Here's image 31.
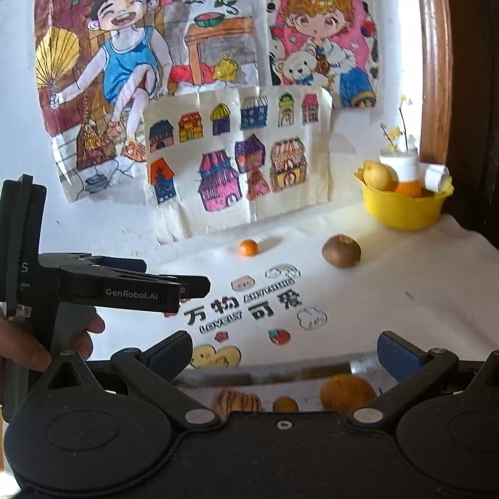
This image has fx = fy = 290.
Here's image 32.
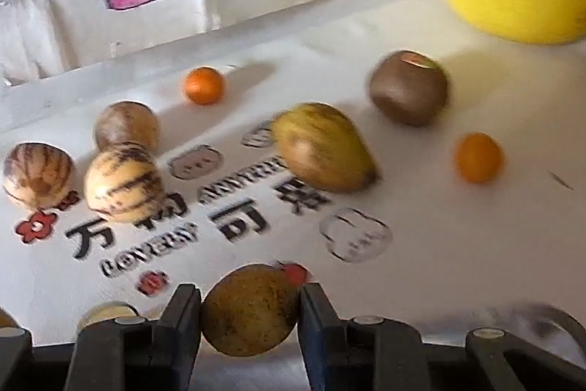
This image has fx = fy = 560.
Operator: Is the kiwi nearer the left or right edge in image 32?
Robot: right
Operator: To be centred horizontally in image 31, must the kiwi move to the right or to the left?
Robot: left
